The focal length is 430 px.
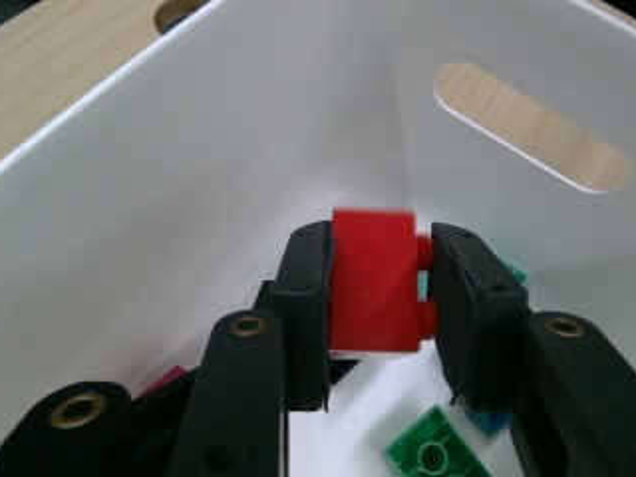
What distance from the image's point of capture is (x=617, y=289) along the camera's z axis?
0.603ft

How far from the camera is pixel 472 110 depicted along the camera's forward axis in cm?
29.5

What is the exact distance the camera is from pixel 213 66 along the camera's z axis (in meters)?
0.128

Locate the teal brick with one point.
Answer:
(517, 273)

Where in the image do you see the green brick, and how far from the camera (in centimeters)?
(436, 450), 18.3 centimeters

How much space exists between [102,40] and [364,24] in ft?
0.708

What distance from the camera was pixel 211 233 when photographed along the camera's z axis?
0.190m

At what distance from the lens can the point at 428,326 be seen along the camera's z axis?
0.092 meters

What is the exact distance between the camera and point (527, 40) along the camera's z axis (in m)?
0.141

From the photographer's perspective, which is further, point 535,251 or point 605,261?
point 535,251

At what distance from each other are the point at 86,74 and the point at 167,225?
0.190m

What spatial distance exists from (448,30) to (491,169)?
68 millimetres

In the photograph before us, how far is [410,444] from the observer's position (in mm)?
183

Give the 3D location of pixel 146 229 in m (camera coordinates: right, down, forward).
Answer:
(-0.057, -0.003, 0.148)

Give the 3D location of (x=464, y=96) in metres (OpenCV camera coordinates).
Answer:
(0.104, -0.101, 0.300)

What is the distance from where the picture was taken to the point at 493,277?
77 mm

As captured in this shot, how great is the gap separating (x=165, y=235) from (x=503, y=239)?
0.169 meters

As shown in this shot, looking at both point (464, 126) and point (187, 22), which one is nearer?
point (187, 22)

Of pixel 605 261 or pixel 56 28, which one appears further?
pixel 56 28
